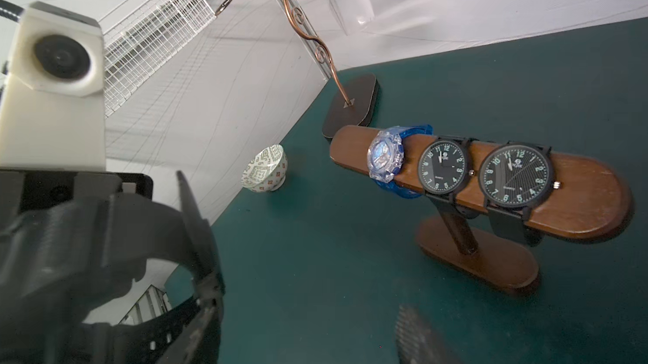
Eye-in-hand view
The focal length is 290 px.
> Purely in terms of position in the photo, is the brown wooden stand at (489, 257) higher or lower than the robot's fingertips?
In the photo, the brown wooden stand at (489, 257) appears higher than the robot's fingertips.
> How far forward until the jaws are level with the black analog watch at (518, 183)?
Estimated 92 mm.
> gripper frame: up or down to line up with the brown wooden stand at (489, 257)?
Go down.
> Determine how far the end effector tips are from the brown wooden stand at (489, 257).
I estimate 283 mm.
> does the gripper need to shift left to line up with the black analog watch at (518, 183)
No
